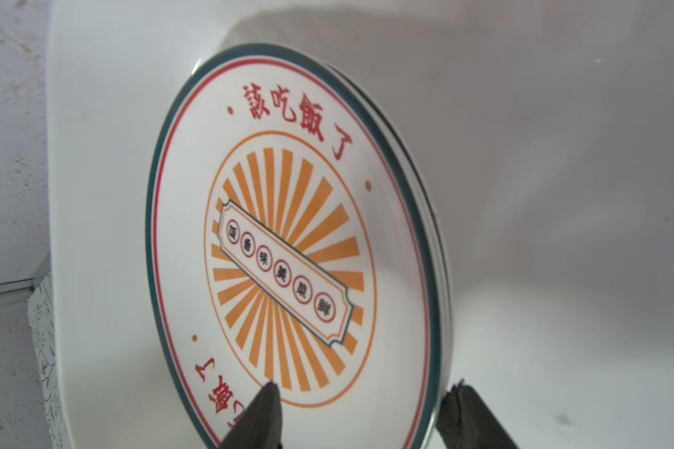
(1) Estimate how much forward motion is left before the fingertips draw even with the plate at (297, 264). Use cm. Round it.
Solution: 6 cm along the approach axis.
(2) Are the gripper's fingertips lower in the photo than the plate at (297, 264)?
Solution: Yes.
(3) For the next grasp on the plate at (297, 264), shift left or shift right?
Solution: It's left for the plate at (297, 264).
